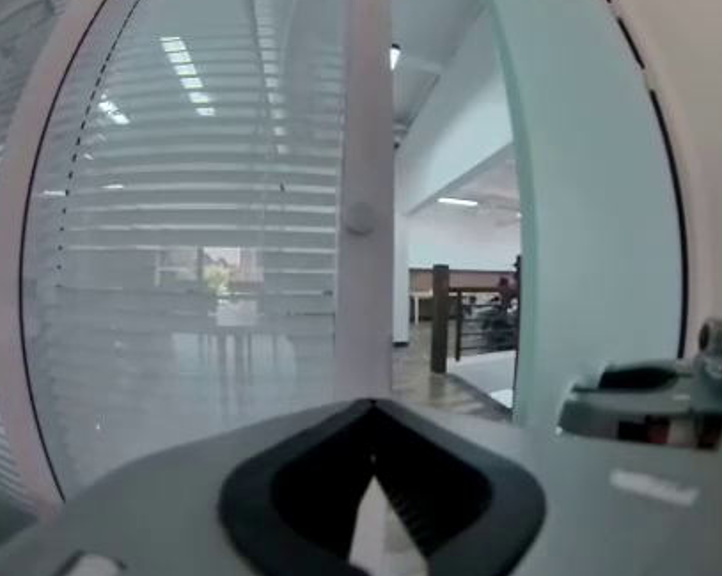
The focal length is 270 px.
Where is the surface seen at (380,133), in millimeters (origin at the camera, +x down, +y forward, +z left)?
(-161, 252, -21)

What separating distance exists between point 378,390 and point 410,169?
380.4 cm

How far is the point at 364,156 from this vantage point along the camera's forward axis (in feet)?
0.82

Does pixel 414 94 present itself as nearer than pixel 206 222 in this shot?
No

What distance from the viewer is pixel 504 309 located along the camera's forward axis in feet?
11.54

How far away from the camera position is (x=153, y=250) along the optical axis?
0.22 metres

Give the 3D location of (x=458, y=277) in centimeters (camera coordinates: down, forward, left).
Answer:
(-15.1, 384.8, -145.5)

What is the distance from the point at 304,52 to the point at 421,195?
331.0 centimetres

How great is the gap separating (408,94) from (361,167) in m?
3.61

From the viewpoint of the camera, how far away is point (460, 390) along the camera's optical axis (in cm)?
236.6

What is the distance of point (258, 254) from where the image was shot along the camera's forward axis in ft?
0.78

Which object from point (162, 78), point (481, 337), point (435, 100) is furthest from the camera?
point (481, 337)

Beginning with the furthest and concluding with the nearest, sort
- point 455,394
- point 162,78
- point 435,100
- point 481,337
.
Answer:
1. point 481,337
2. point 435,100
3. point 455,394
4. point 162,78

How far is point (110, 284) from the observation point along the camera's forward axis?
0.679 ft

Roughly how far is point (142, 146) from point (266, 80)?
14.9 centimetres

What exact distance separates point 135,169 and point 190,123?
74mm

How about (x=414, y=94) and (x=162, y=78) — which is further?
(x=414, y=94)

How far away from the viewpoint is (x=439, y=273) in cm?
291.0

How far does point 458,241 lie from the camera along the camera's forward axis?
389.2 centimetres

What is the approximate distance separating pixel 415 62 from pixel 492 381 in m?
3.56

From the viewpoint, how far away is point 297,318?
24.6cm

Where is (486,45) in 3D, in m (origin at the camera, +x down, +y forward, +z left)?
(-2.136, 1.703, -1.132)

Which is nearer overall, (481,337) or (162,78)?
(162,78)
